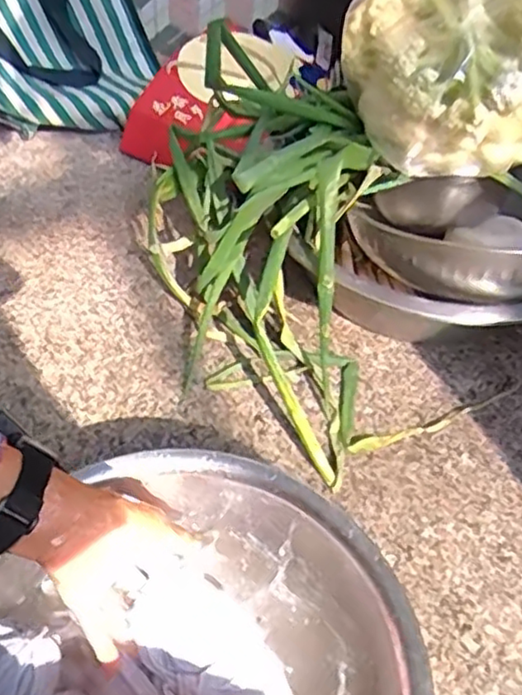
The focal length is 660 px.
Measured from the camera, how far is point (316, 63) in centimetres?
117.6

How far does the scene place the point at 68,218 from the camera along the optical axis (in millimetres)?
921

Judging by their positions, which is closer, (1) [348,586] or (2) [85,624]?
(2) [85,624]

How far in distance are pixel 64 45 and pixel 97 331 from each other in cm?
53.5

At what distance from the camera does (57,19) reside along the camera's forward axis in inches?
40.47

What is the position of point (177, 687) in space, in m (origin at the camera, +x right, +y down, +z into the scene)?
(-0.066, 0.267, 0.500)

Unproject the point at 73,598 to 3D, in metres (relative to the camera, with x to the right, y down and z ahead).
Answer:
(-0.133, 0.179, 0.453)

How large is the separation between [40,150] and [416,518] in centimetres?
79.9

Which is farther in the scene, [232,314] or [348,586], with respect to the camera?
[232,314]

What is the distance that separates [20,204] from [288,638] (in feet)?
2.355

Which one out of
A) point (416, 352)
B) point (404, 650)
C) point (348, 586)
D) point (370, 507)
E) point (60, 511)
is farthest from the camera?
point (416, 352)

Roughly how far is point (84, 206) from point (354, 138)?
417mm

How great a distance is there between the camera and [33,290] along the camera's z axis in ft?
2.698

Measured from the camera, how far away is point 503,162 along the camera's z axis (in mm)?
677

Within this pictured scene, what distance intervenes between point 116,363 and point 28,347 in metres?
0.108

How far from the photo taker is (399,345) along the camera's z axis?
800 millimetres

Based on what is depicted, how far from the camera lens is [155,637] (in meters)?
0.515

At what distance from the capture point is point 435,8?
0.686m

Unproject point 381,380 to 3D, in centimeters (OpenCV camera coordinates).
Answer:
(13.8, 3.9, 76.5)

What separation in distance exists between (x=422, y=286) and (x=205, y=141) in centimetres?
29.0

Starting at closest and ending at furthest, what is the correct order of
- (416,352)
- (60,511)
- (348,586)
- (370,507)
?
(60,511) < (348,586) < (370,507) < (416,352)

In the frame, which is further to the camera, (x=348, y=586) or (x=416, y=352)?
(x=416, y=352)

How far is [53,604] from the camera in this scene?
0.533 metres
